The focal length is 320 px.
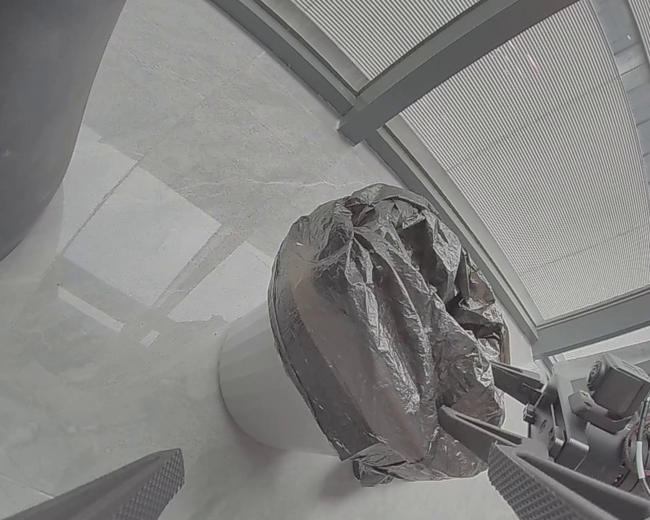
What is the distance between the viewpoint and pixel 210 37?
584 mm

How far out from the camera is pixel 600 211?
938mm

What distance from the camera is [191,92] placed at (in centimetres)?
48.5

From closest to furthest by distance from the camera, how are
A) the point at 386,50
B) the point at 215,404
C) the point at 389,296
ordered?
1. the point at 389,296
2. the point at 215,404
3. the point at 386,50

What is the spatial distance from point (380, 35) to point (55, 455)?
0.99m

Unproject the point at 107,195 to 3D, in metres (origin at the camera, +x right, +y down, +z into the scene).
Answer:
(-0.250, -0.078, 0.329)

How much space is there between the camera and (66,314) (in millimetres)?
254

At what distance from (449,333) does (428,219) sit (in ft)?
0.38

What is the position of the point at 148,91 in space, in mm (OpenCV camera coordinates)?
(-264, -256, 423)

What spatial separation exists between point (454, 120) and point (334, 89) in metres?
0.36

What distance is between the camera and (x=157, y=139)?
0.41 meters

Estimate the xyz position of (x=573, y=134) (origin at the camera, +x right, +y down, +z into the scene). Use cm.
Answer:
(73.9, -39.3, 78.9)

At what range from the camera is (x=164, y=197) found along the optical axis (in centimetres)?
38.3

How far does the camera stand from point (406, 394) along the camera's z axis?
0.17m

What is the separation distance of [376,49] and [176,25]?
0.50 m

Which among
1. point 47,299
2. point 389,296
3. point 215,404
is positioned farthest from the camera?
point 215,404

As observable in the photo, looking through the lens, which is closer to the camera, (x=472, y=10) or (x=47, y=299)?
(x=47, y=299)

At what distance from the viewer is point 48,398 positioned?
0.21 metres

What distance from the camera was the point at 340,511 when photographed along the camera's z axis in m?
0.35

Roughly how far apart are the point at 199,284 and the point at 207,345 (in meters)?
0.07

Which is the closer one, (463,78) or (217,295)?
(217,295)

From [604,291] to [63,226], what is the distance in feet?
6.09

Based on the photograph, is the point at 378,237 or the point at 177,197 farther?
the point at 177,197
